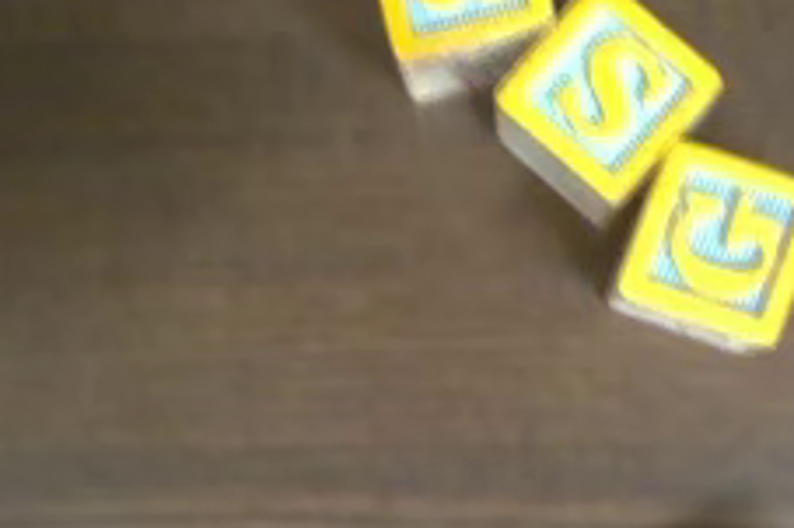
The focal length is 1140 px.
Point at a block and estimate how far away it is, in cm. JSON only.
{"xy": [610, 89], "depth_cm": 20.7}
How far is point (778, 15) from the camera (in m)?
0.234
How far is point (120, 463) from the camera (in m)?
0.250
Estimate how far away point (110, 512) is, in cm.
25.1
